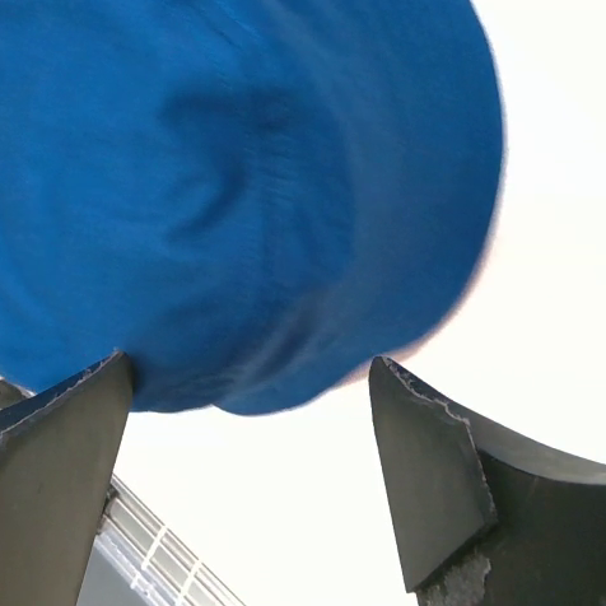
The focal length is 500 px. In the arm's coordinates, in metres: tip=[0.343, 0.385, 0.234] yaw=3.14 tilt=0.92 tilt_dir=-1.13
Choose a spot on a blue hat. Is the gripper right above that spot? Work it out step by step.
Blue hat: pixel (234, 191)
Spot straight below the gripper: (255, 366)
Error right in the picture ≈ 0.003 m
Error up in the picture ≈ 0.050 m
Picture right, in the arm's axes = (cos(yaw), sin(yaw)) = (cos(3.14), sin(3.14)) = (-1.000, 0.002)
Picture up, in the arm's axes = (-sin(yaw), cos(yaw)) = (-0.002, -1.000)
Move = error right × picture right + error up × picture up = 0.003 × (-1.000, 0.002) + 0.050 × (-0.002, -1.000) = (-0.003, -0.050) m
Goal = tip + move = (0.343, 0.385) + (-0.003, -0.050) = (0.340, 0.335) m
Distance to move = √((-0.003)² + (-0.050)²) = 0.050 m
Lined up (within 0.02 m)? 0.050 ≥ 0.02, so no
